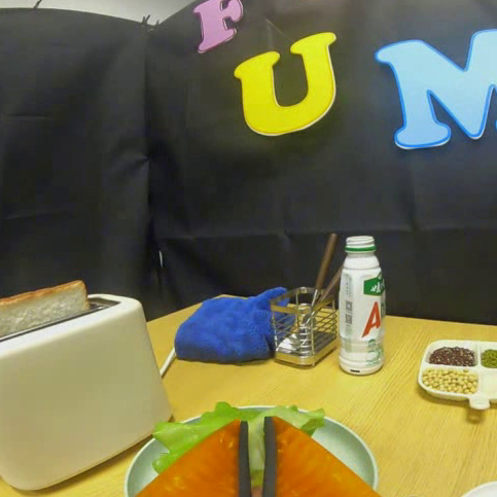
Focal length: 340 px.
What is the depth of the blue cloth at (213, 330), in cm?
56.1
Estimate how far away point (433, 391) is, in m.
0.34
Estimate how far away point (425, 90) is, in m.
0.48
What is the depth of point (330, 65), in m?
0.59
